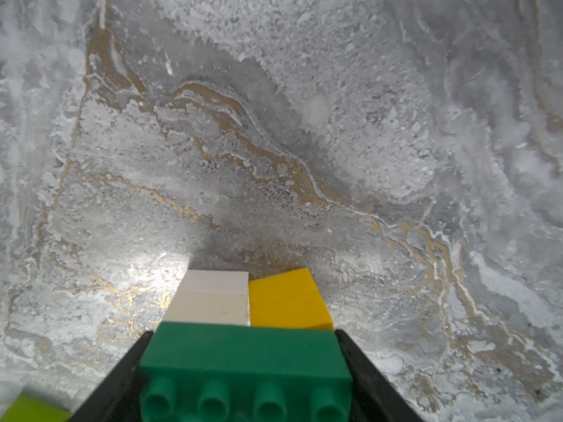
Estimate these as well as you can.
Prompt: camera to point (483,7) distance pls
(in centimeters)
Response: ~10.9 cm

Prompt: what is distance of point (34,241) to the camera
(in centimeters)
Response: ~10.3 cm

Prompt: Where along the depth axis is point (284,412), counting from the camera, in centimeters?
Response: ~7.0 cm

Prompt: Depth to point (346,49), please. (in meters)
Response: ~0.104 m

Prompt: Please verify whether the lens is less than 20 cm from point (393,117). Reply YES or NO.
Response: YES

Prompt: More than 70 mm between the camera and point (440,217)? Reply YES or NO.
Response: YES

